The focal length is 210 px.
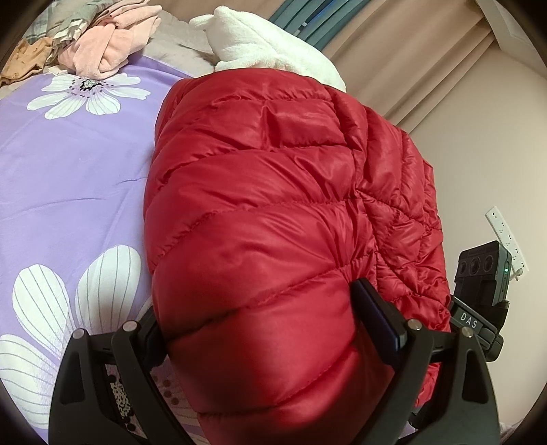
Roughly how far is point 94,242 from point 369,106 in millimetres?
1547

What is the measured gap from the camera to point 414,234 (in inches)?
4.56

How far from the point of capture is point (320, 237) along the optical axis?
8.3 centimetres

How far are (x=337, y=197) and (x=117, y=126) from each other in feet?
0.951

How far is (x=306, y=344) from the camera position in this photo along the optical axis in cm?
6.4

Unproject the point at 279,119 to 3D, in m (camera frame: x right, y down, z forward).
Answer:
(0.002, -0.049, 0.088)

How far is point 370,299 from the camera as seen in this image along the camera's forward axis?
0.084 m

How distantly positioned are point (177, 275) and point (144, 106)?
0.335 meters

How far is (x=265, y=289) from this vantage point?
0.064m

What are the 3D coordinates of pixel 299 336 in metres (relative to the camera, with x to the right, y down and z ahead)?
(0.008, 0.037, 0.064)

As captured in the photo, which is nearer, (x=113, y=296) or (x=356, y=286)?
(x=356, y=286)

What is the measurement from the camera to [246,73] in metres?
0.090

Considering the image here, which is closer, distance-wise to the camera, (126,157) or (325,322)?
(325,322)

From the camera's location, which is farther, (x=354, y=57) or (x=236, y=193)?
(x=354, y=57)

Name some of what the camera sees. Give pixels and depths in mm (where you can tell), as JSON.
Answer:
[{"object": "purple flowered bedsheet", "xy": [68, 164]}, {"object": "white fleece", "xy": [267, 48]}, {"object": "red quilted puffer jacket", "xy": [274, 212], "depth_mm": 75}, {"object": "power strip", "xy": [506, 236]}]

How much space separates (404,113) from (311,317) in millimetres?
1608

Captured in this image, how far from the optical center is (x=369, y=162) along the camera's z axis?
106 millimetres

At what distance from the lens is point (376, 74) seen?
0.982 metres
